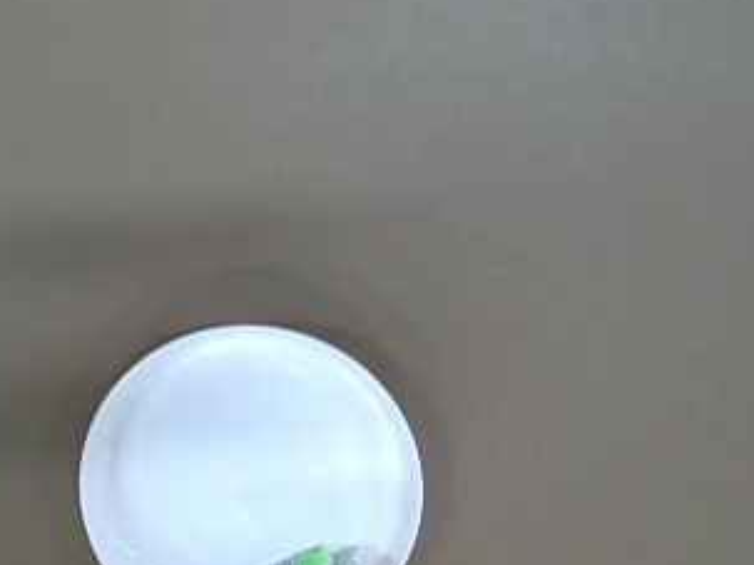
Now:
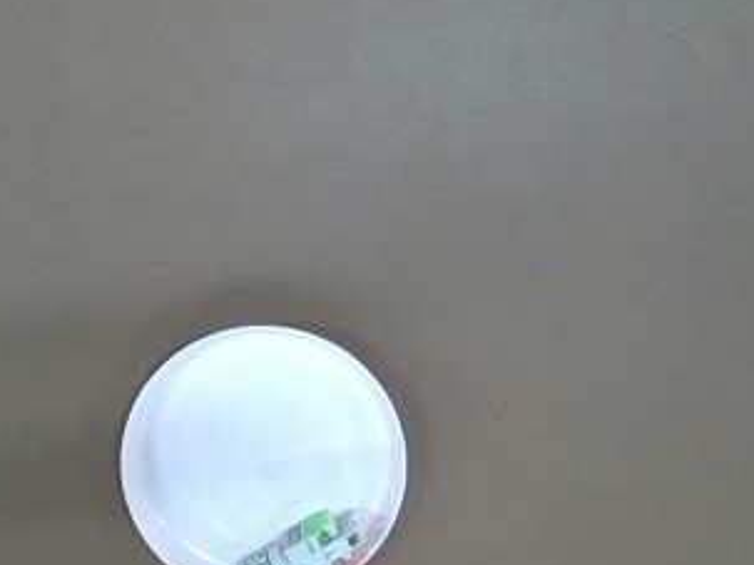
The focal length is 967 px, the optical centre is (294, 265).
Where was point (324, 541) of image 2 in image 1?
out of view
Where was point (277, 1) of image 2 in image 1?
out of view
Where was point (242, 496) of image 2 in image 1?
[223, 523]
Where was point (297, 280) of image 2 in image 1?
[303, 270]
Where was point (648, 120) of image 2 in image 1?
[750, 100]
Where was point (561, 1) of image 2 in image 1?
out of view
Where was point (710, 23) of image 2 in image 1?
out of view
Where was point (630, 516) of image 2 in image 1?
out of view
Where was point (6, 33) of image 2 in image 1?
out of view
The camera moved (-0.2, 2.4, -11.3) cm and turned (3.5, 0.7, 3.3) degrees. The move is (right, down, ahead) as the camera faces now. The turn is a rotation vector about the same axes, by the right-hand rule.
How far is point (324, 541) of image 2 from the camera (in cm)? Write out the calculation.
Match in image 1: out of view, so can't triangulate
Estimated depth ≈ 60.7 cm
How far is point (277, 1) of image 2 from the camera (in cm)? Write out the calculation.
Match in image 1: out of view, so can't triangulate
Estimated depth ≈ 60.6 cm
